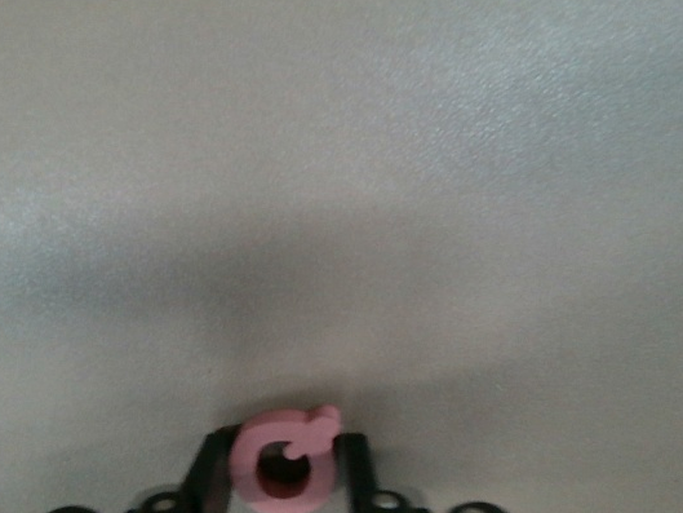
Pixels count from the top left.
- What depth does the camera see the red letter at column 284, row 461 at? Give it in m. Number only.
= 0.151
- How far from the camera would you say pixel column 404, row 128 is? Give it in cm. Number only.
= 13.9
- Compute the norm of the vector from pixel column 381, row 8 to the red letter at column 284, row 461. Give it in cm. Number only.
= 13.3
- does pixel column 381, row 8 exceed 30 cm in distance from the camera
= no
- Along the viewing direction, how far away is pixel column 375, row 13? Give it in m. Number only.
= 0.135
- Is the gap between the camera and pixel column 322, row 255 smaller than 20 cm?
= yes
